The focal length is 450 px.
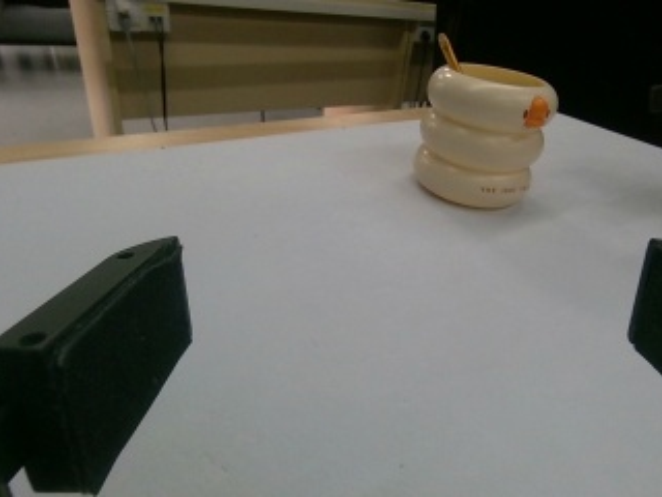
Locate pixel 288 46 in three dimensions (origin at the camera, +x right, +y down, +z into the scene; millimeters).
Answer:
(-150, -727, 1628)

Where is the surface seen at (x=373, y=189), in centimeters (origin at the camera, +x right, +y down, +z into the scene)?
(3.7, -5.0, 38.1)

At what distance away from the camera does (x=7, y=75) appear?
2936mm

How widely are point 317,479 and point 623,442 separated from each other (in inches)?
5.28

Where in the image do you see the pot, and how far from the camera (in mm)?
[483, 133], 333 mm

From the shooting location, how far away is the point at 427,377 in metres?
0.209

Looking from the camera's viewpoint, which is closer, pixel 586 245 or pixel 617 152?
pixel 586 245

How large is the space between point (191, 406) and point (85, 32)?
64.07 inches

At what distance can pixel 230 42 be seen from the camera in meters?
1.535

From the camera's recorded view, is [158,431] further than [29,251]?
No

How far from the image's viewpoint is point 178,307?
0.295 feet

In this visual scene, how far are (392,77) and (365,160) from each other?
5.268ft

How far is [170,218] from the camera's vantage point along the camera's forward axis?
311 millimetres

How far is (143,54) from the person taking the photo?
1431mm

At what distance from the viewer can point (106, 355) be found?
0.225 ft

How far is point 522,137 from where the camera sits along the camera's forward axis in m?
0.332

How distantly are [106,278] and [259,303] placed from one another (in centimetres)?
16.9

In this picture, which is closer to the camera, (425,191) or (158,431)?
(158,431)
